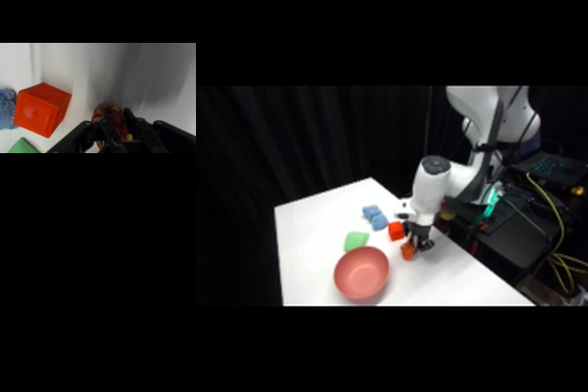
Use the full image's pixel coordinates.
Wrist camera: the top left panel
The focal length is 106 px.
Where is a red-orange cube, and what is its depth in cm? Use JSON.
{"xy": [41, 109], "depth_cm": 13.9}
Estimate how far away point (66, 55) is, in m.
0.16
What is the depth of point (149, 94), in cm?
16.3
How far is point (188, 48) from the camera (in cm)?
13.9
